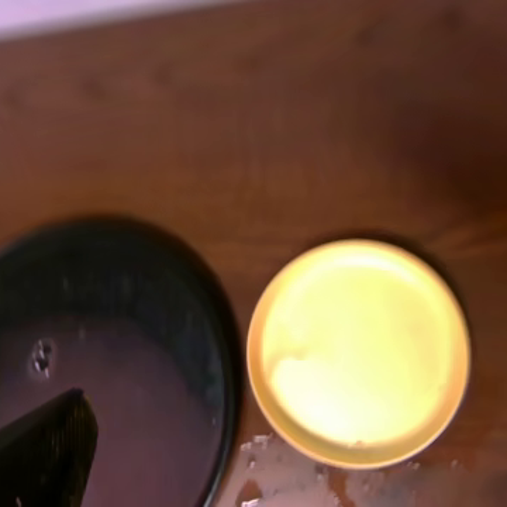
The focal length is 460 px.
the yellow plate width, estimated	19 cm
